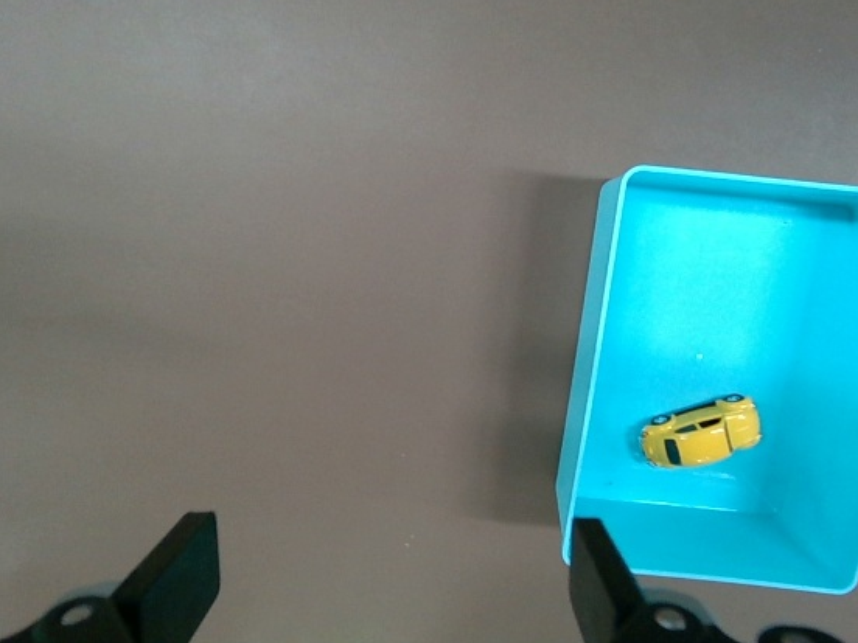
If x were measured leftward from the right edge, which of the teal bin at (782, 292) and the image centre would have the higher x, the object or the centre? The centre.
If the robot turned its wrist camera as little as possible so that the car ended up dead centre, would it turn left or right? Right.
